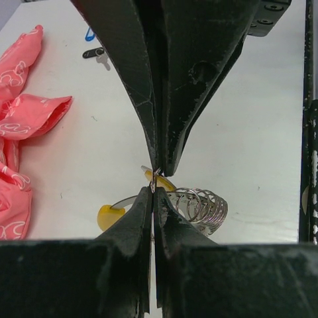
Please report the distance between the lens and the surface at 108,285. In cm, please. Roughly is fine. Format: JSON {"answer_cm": 3}
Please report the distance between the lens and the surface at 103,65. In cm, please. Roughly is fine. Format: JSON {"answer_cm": 48}
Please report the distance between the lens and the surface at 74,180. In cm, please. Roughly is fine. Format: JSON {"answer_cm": 38}
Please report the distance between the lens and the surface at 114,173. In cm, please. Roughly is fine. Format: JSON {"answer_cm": 36}
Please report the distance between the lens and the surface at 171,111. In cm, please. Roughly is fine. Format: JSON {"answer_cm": 10}
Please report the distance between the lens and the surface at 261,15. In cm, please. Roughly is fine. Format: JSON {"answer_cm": 10}
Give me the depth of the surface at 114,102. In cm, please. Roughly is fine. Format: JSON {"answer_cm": 43}
